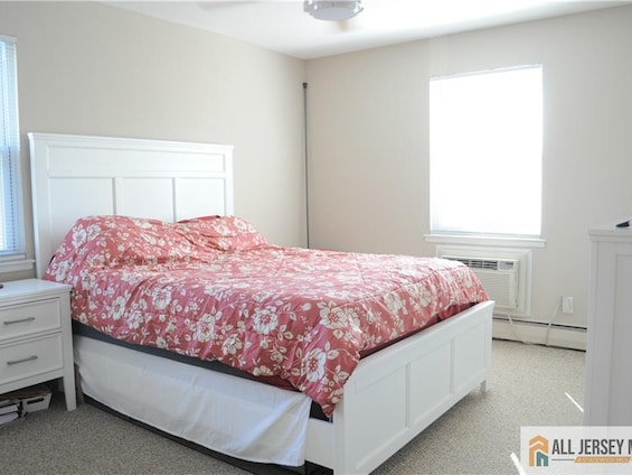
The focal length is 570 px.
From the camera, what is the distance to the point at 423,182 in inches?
189

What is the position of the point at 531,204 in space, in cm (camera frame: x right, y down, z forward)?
(162, -25, 433)

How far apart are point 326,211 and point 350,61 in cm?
137

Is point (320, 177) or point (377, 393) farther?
point (320, 177)

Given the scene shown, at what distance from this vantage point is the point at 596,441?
180 cm

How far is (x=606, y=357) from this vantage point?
68.1 inches

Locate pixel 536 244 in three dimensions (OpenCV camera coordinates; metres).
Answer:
(1.65, 0.05, 4.30)

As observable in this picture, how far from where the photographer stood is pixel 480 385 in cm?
336

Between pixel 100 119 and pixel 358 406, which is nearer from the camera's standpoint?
pixel 358 406

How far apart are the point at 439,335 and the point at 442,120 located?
2.40 meters

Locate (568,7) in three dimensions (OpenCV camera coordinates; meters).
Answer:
(1.72, -1.57, 3.93)

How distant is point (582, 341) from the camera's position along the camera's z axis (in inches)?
163

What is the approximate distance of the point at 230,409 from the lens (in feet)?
8.04

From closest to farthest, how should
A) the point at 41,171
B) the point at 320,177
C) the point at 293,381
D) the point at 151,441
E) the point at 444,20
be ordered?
the point at 293,381 → the point at 151,441 → the point at 41,171 → the point at 444,20 → the point at 320,177

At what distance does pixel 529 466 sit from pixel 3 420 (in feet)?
8.24

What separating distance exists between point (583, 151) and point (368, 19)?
5.91 feet

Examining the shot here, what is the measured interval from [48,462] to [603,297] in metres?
2.31

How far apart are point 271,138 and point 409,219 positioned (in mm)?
1419

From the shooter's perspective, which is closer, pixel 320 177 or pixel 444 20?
pixel 444 20

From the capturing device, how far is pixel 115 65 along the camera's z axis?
3.81 meters

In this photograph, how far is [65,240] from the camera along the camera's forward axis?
3352 mm

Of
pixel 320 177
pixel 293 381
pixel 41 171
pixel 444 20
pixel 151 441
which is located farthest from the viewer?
pixel 320 177

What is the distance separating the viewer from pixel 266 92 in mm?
5016
